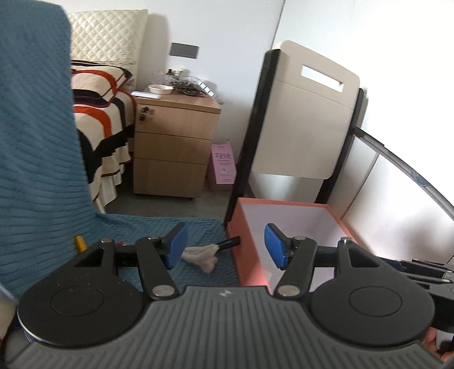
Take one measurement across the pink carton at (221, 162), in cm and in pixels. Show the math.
Real size: about 35.6 cm
Edges: (221, 144), (222, 190)
Size in the image = sqrt((222 - 221)^2 + (190 - 144)^2) = 46 px
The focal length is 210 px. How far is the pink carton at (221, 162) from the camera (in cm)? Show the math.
Distance = focal length * real size / size in the image = 210 * 35.6 / 46 = 162.5 cm
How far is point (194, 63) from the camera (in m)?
1.312
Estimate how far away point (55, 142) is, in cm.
31.7
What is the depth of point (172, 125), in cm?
107.9
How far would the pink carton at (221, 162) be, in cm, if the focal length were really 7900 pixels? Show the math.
Distance = focal length * real size / size in the image = 7900 * 35.6 / 46 = 6113.9 cm
